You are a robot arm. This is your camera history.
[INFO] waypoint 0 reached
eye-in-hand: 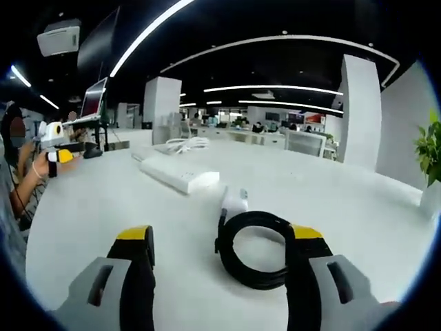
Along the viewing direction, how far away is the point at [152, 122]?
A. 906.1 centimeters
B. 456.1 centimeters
B. 456.1 centimeters
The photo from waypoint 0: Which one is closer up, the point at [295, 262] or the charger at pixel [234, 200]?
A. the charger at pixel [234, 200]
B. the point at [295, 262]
B. the point at [295, 262]
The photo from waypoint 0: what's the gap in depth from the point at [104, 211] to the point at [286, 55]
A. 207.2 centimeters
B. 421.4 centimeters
A. 207.2 centimeters
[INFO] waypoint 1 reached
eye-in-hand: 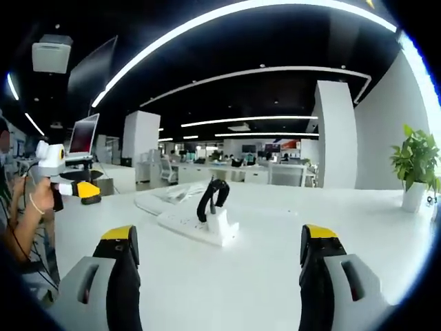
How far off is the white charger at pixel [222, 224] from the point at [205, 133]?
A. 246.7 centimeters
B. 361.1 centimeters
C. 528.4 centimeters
C. 528.4 centimeters
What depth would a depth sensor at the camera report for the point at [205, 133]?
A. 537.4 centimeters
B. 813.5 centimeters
A. 537.4 centimeters
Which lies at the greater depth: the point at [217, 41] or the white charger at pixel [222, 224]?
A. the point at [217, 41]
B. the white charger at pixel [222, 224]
A. the point at [217, 41]
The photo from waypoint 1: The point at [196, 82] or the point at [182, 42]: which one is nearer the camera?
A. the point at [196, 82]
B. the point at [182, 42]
B. the point at [182, 42]
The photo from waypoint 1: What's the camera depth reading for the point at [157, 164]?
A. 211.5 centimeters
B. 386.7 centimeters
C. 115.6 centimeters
B. 386.7 centimeters
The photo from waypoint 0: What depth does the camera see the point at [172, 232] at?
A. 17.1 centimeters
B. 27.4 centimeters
A. 17.1 centimeters
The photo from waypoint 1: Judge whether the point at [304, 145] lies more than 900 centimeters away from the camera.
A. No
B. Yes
A. No
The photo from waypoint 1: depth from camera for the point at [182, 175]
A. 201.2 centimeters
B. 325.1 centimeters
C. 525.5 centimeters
B. 325.1 centimeters
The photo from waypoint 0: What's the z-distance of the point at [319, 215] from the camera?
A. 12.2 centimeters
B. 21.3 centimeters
B. 21.3 centimeters
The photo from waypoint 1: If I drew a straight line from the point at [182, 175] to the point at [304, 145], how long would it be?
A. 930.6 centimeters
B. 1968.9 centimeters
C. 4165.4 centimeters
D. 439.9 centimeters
D. 439.9 centimeters
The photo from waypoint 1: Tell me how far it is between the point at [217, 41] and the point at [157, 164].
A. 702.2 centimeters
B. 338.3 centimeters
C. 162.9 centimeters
B. 338.3 centimeters
